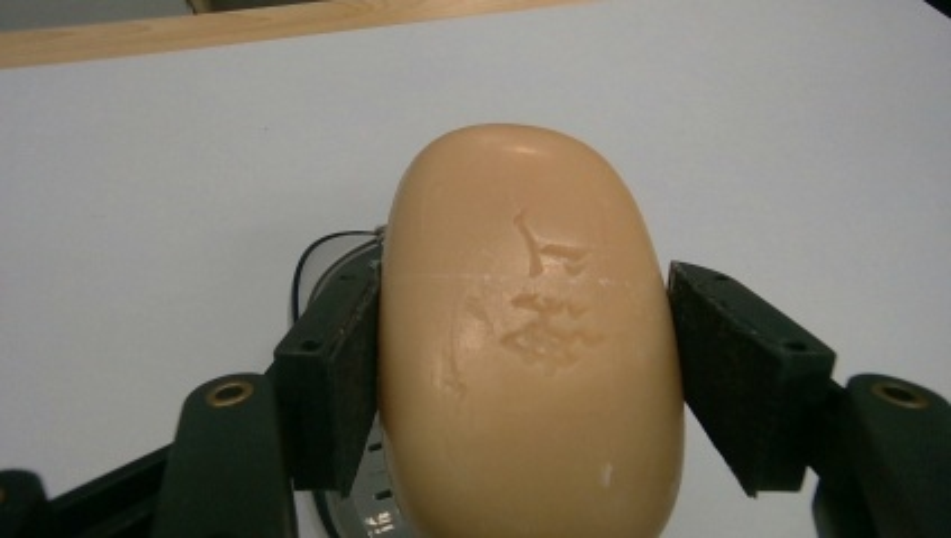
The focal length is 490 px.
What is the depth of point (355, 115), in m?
0.306
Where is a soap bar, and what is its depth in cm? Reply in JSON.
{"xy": [532, 400], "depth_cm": 7.5}
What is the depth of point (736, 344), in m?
0.076
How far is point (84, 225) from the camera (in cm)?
24.5
